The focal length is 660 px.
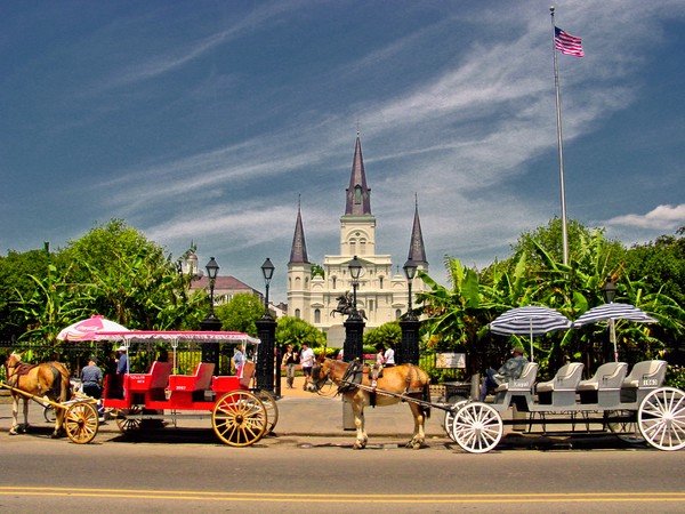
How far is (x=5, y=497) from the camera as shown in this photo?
7562mm

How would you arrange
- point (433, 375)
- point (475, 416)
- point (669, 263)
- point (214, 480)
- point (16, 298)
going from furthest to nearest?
point (16, 298) → point (669, 263) → point (433, 375) → point (475, 416) → point (214, 480)

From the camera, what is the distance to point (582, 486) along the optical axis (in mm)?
8109

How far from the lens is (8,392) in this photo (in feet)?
72.0

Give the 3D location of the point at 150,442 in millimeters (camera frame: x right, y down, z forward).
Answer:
(-3765, 3631, 12930)

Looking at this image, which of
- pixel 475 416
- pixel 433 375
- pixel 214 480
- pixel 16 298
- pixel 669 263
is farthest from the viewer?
pixel 16 298

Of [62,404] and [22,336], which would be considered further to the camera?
[22,336]

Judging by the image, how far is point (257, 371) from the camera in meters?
23.2

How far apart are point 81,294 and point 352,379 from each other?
19374 mm

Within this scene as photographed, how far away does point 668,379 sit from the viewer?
1889 cm

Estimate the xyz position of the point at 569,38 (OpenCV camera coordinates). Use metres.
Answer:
(9.29, -8.97, 27.09)

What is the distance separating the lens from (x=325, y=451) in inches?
458

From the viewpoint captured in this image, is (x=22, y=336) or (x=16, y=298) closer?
(x=22, y=336)

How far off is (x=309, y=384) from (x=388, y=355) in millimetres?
14581

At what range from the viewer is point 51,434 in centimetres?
1362

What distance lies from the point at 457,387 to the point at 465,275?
9468 mm

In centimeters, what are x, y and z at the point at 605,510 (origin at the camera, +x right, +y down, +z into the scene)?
(274, 263, 687)

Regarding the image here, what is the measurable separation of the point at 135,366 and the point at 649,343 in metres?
17.2

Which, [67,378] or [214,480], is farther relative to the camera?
[67,378]

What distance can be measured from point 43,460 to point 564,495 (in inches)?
299

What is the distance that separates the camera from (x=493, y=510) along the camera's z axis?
6.93 meters

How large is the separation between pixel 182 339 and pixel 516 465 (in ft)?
21.5

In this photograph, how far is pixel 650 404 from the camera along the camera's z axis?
36.8 feet
